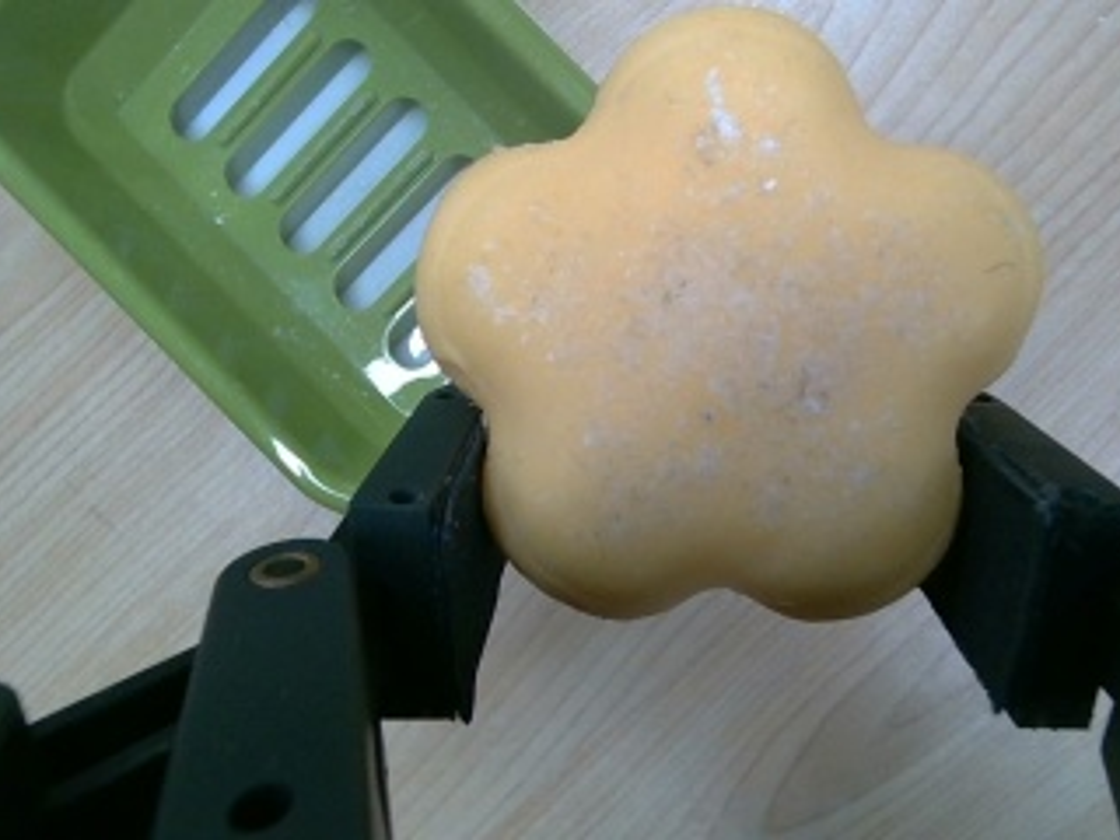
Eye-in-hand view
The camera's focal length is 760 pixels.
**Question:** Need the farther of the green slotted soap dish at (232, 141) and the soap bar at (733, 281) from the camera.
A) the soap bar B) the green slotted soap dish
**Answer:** B

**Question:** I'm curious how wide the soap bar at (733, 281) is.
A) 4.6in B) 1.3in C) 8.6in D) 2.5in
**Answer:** D

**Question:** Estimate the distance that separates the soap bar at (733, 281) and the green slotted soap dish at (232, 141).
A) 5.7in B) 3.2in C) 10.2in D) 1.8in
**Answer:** A

